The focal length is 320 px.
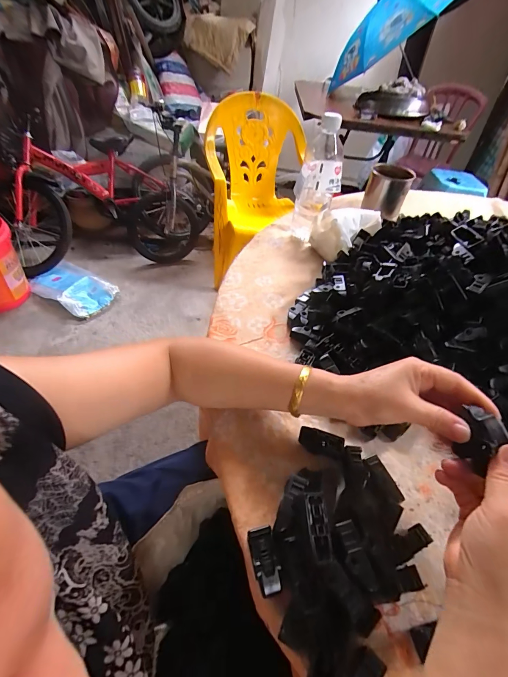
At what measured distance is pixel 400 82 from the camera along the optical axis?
1.631 metres

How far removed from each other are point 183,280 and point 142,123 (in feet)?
2.509

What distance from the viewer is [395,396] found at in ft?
0.908

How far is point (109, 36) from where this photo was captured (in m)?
1.292

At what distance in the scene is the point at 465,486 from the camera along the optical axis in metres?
0.263

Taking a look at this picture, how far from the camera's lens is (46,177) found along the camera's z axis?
1.438 m

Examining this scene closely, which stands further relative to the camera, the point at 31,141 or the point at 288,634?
the point at 31,141

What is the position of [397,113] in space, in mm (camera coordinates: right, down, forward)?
(727, -1138, 1618)

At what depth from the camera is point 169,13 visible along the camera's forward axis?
4.620ft

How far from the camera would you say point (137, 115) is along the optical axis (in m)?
1.515

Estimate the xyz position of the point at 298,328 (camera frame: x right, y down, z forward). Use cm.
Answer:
(6.3, -1.4, 45.7)

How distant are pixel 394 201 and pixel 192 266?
4.020 feet

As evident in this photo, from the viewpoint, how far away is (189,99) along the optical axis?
73.75 inches

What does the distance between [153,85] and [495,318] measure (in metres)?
1.899

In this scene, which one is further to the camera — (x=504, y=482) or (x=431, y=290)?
(x=431, y=290)

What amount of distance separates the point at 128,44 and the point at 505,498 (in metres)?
1.923

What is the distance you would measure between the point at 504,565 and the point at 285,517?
0.152 metres

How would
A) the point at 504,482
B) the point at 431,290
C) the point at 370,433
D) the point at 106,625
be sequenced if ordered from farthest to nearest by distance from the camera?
the point at 431,290, the point at 370,433, the point at 106,625, the point at 504,482

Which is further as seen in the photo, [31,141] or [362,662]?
[31,141]

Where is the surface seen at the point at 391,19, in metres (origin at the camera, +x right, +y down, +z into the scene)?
(0.650, -1.510, 1.514)

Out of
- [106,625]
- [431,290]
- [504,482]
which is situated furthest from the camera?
[431,290]

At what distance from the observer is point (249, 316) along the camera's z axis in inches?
19.10

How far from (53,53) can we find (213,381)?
1636mm
